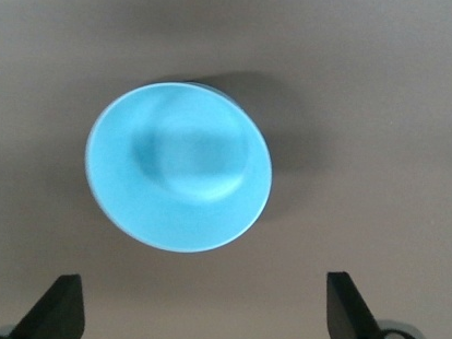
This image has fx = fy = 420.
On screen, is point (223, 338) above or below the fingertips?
In the photo, point (223, 338) is below the fingertips.
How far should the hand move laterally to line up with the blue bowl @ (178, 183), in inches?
Around 1.1 inches to the left.
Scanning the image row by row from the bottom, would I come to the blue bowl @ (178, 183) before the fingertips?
No.
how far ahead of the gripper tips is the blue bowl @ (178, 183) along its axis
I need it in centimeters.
15.3 centimeters or so.
